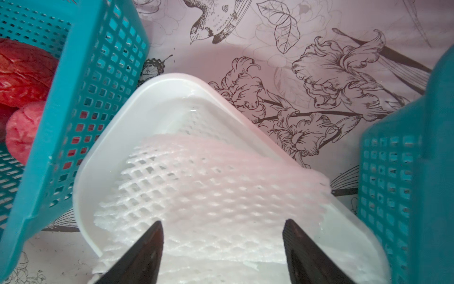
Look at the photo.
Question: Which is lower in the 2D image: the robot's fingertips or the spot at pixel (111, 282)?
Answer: The spot at pixel (111, 282).

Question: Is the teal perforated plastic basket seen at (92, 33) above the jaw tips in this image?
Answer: Yes.

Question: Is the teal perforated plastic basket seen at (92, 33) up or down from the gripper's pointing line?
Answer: Up.

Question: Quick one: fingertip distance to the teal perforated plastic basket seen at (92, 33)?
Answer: 139 millimeters.

